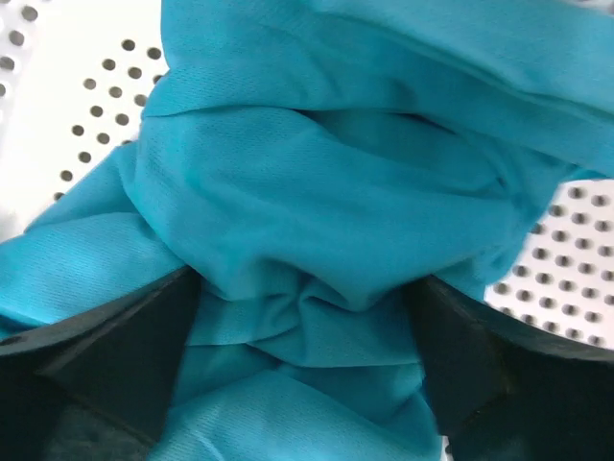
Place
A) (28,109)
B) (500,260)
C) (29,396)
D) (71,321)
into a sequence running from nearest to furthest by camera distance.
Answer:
1. (29,396)
2. (71,321)
3. (500,260)
4. (28,109)

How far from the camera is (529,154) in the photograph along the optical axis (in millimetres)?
124

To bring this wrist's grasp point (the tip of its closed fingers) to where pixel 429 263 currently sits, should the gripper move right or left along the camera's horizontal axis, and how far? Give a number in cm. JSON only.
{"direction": "right", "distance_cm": 4.1}

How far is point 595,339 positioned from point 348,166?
0.160 meters

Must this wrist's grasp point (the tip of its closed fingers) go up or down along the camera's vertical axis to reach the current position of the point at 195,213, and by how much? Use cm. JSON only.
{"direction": "up", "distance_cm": 2.3}

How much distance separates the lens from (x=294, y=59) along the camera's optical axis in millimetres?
116

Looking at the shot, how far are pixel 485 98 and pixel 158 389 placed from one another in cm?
13.3

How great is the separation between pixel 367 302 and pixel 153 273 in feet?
0.232

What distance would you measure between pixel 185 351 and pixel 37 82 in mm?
132

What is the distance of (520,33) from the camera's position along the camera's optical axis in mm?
107

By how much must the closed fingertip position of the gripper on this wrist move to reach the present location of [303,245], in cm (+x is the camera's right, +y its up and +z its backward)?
(0.2, 1.3, 3.5)

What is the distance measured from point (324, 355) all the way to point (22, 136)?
15.9cm

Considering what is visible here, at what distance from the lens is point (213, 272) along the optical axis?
0.118 m

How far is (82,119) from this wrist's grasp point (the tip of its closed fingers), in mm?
119

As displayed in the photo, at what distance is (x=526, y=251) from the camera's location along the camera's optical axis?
7.02 inches

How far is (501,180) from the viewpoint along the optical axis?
130 mm

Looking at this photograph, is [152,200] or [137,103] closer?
[152,200]

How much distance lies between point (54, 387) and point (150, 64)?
138mm

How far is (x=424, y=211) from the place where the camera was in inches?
4.72

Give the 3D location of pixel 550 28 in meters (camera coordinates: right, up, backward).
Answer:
(0.068, 0.058, -0.107)

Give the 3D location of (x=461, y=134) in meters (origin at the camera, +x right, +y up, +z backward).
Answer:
(0.050, 0.032, -0.128)

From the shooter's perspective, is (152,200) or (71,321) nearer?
(71,321)

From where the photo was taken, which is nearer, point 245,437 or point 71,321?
point 71,321

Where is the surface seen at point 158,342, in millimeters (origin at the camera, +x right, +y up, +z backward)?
(-47, -34, -112)

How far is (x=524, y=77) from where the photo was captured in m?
0.107

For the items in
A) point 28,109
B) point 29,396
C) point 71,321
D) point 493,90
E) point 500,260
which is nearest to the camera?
point 29,396

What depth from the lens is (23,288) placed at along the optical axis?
0.396 feet
